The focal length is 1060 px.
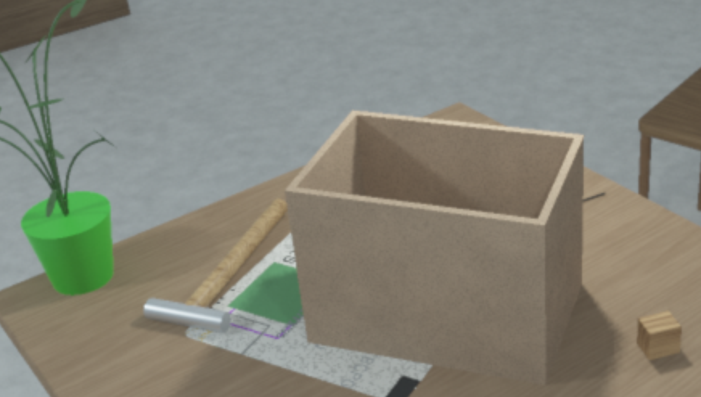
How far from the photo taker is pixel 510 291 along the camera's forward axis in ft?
3.801

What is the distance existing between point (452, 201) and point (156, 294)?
414 millimetres

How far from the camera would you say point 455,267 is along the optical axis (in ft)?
3.840

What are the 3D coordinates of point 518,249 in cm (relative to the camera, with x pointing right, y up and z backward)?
(17.9, -5.5, -112.5)

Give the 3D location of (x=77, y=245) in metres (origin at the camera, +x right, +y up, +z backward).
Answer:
(-0.349, -0.060, -1.407)

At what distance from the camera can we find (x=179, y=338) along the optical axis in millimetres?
1358

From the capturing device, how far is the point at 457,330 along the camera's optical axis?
1218mm

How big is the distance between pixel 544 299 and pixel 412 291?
0.155 m

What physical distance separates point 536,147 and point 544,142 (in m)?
0.013

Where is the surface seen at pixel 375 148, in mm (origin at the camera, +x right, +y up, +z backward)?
(32, 64, -1366)

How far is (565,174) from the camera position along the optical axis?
3.859ft

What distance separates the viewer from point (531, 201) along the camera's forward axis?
4.317 ft

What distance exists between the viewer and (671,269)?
1369mm

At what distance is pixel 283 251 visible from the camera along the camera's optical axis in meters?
1.497

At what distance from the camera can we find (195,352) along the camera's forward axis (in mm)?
1330

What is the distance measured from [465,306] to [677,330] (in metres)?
0.252
